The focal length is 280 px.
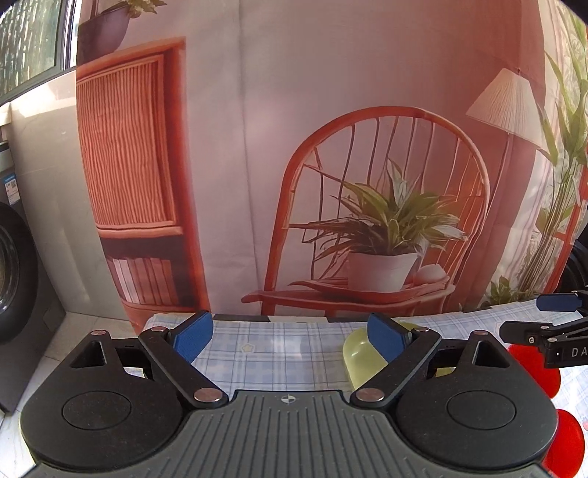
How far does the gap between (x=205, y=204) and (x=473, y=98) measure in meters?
0.463

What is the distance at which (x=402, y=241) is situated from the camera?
1.489 feet

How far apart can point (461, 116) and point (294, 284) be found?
16.22 inches

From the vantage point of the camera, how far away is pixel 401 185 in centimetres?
40.0

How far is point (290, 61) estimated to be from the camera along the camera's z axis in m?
0.300

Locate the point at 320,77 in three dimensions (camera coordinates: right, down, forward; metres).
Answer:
(0.042, -0.227, 0.313)

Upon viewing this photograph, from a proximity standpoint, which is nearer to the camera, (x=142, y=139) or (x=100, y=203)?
(x=142, y=139)

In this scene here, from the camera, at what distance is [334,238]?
446 millimetres

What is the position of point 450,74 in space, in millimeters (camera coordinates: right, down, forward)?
(245, -264, 298)

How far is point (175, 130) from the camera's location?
33.7 centimetres

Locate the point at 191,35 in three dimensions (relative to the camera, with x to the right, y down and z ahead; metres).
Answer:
(-0.129, -0.284, 0.266)

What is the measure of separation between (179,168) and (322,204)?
0.221 metres

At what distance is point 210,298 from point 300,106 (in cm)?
36.2

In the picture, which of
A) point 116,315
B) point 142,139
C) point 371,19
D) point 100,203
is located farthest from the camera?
point 116,315

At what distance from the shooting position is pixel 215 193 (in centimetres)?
39.5

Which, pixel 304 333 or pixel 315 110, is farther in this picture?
pixel 304 333

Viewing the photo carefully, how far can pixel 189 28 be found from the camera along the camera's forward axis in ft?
0.851

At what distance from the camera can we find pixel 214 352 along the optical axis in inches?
14.06

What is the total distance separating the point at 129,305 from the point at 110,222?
0.193m

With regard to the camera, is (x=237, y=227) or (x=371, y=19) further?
(x=237, y=227)

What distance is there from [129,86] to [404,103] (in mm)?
395

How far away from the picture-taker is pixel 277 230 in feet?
1.430

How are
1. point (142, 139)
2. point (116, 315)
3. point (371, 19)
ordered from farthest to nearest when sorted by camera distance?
point (116, 315) → point (142, 139) → point (371, 19)
